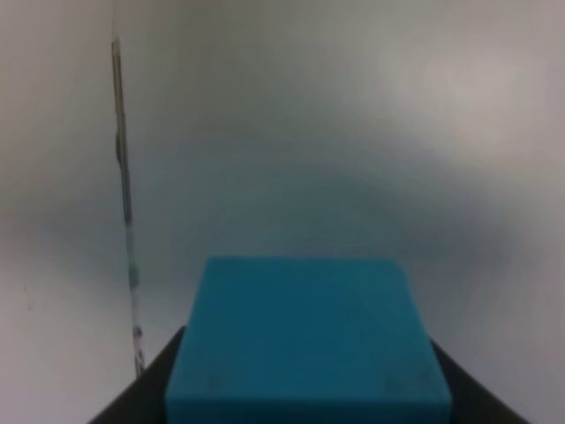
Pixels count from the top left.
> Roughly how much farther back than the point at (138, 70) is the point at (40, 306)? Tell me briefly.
Close to 0.037 m.
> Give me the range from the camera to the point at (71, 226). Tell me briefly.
The point at (71, 226) sits about 0.180 m away.
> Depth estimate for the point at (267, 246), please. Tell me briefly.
That's 0.173 m.
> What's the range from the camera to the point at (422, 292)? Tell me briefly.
0.172 m.
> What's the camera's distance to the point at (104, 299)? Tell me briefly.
The camera is 0.189 m from the point at (104, 299).
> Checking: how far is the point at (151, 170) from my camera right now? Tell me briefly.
0.168 m, roughly.
